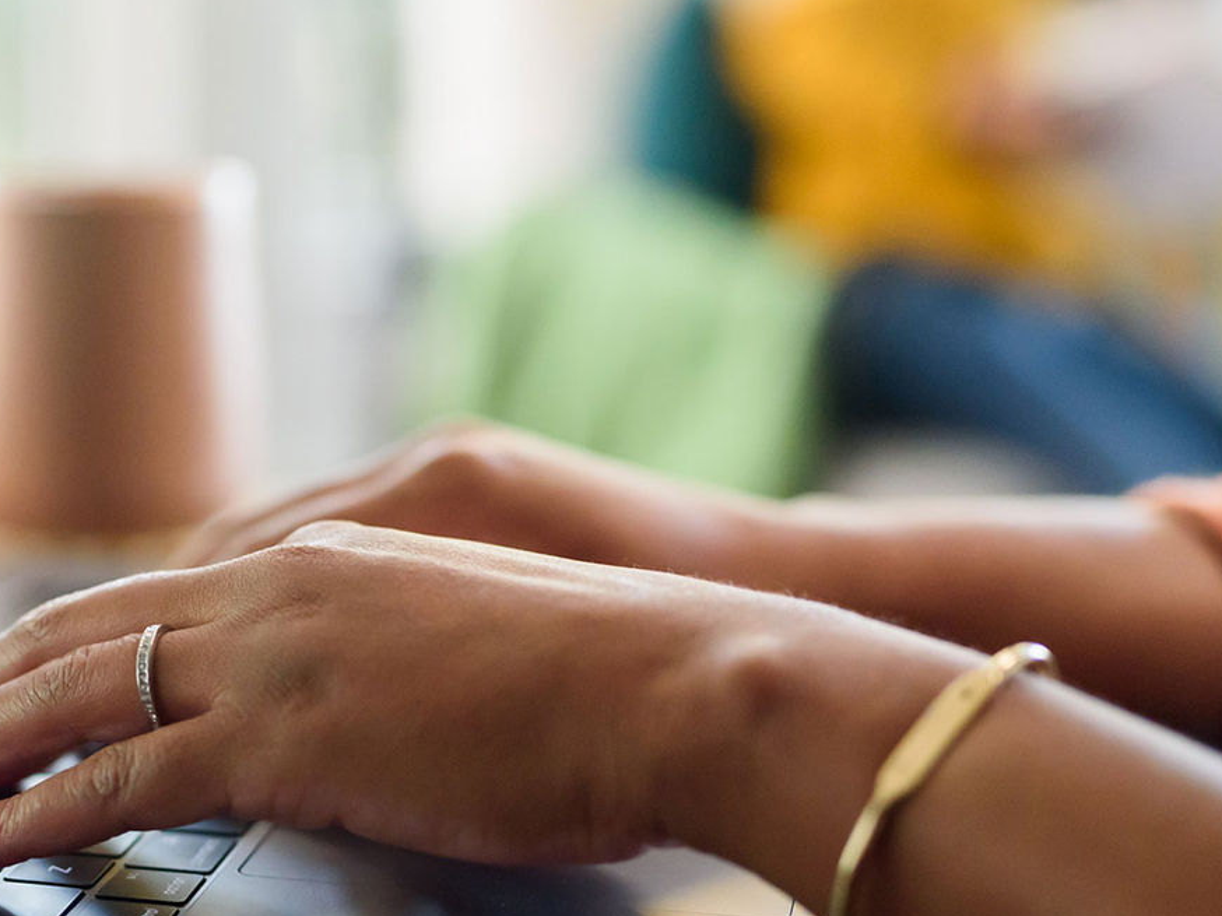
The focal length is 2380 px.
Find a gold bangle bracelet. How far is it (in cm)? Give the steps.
Location: (919, 769)
Endpoints: (827, 912), (1012, 643)
Size in the image = √((1012 − 827)² + (912 − 643)²) = 326 px
Physical size ≈ 5.5 cm
Depth = focal length × physical size ÷ size in the image = 2380 × 5.5 ÷ 326 = 40.2 cm
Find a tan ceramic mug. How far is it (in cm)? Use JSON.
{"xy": [88, 353], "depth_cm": 65.8}
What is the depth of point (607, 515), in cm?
52.2
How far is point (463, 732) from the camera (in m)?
0.42
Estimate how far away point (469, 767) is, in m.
0.42
